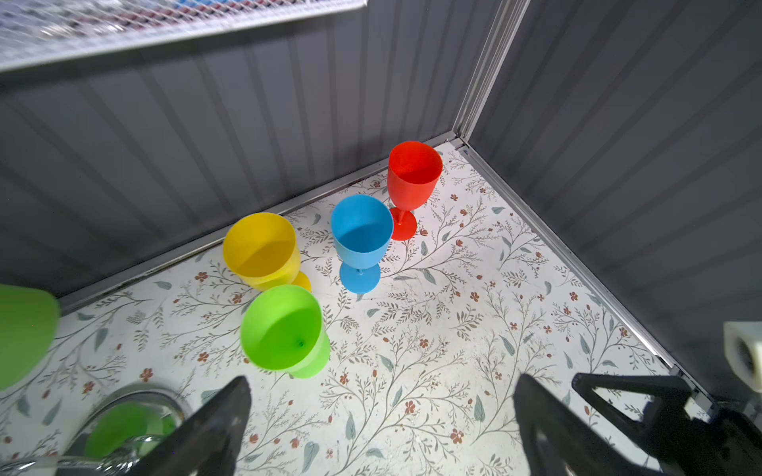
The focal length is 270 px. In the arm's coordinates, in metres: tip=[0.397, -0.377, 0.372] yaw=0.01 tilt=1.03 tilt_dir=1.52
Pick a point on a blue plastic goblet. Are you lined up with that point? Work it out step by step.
Blue plastic goblet: pixel (361, 217)
Spot straight below the gripper: (356, 413)
Offset right in the image ≈ -0.005 m
Offset up in the image ≈ 0.233 m
Image right, in the arm's axes = (cos(yaw), sin(yaw)) = (cos(0.01), sin(0.01)) = (1.000, 0.010)
Image up, in the arm's axes = (-sin(yaw), cos(yaw)) = (-0.010, 1.000)
Move = offset right · image right + offset up · image up = -0.005 · (1.000, 0.010) + 0.233 · (-0.010, 1.000) = (-0.007, 0.233) m
Goal = tip + move = (0.397, -0.377) + (-0.007, 0.233) = (0.390, -0.144) m
Distance to move = √((-0.007)² + 0.233²) = 0.233 m
Lined up (within 0.02 m)? 0.233 ≥ 0.02, so no
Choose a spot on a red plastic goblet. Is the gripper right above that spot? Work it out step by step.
Red plastic goblet: pixel (416, 166)
Spot straight below the gripper: (356, 413)
Offset right in the image ≈ 0.085 m
Offset up in the image ≈ 0.328 m
Image right, in the arm's axes = (cos(yaw), sin(yaw)) = (cos(0.01), sin(0.01)) = (1.000, 0.010)
Image up, in the arm's axes = (-sin(yaw), cos(yaw)) = (-0.010, 1.000)
Move = offset right · image right + offset up · image up = 0.085 · (1.000, 0.010) + 0.328 · (-0.010, 1.000) = (0.082, 0.329) m
Goal = tip + move = (0.397, -0.377) + (0.082, 0.329) = (0.479, -0.048) m
Distance to move = √(0.082² + 0.329²) = 0.339 m
Lined up (within 0.02 m)? 0.339 ≥ 0.02, so no
